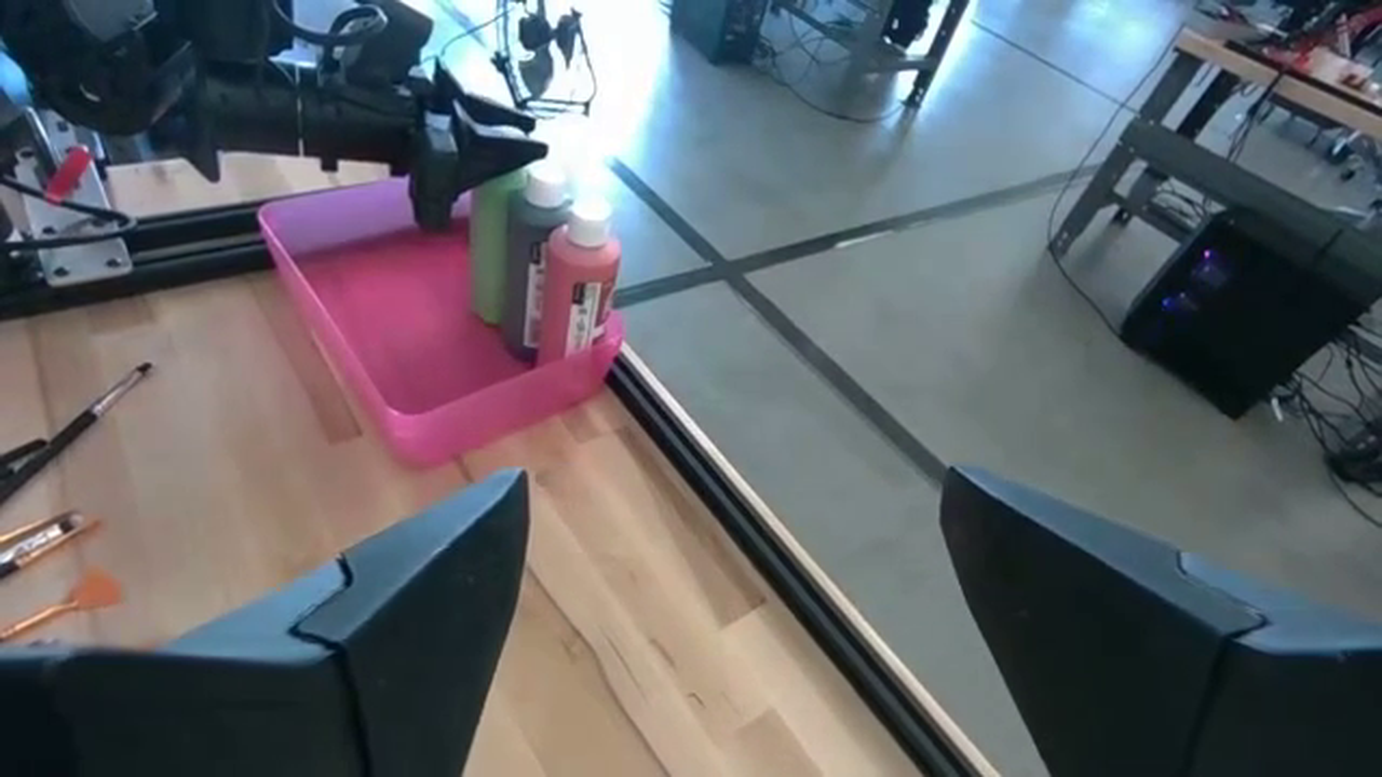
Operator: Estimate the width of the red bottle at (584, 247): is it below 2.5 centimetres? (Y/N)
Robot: N.
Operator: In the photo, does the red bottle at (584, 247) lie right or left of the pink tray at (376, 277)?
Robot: Right.
